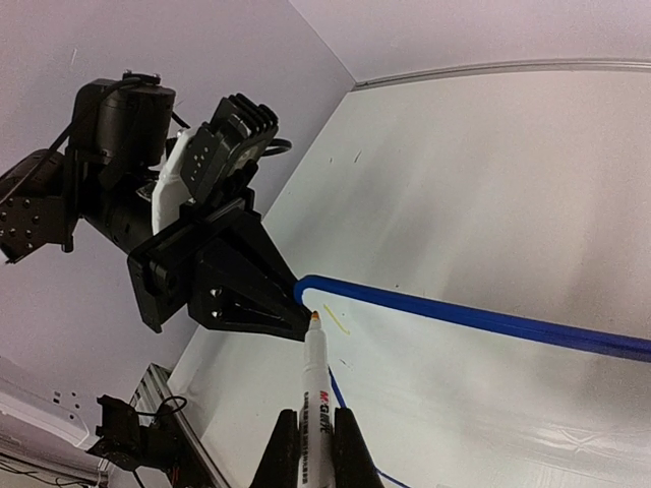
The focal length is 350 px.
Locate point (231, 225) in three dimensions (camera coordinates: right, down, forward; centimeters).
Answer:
(-5.2, -1.2, 20.4)

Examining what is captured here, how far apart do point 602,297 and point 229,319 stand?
303 millimetres

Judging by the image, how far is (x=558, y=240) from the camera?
0.936 ft

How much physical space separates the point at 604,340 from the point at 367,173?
0.47m

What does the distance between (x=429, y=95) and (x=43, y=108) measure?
63.1 centimetres

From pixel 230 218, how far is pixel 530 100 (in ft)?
1.40

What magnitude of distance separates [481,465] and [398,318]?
0.675 ft

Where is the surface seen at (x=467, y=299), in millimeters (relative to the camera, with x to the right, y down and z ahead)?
(148, 54, 323)

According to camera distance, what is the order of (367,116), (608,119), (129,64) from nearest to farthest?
(608,119) → (129,64) → (367,116)

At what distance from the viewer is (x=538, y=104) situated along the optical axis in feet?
1.24

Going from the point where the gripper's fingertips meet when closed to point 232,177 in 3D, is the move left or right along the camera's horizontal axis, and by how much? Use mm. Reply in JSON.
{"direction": "left", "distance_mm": 44}

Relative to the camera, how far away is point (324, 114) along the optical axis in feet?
2.38

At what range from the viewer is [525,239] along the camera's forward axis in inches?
12.26

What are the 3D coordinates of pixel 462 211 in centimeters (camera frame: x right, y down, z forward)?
(16.6, -3.8, 38.0)

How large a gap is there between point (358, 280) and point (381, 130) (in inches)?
11.04

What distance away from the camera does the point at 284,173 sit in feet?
2.27

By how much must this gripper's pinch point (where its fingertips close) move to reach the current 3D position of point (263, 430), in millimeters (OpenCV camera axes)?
(-70, 181, 299)

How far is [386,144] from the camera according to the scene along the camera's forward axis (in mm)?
539

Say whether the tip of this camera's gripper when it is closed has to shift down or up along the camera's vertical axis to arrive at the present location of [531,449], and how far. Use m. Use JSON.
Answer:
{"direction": "down", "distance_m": 0.113}

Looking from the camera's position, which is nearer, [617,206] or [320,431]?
[320,431]

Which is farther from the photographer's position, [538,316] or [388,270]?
[388,270]

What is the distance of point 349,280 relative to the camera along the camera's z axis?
439 millimetres

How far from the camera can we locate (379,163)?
524 mm

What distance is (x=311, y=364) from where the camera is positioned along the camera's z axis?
0.366 ft

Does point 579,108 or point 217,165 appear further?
point 579,108

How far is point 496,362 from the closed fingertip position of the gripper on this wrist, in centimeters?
6.6

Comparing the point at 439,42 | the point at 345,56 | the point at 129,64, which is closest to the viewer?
the point at 129,64
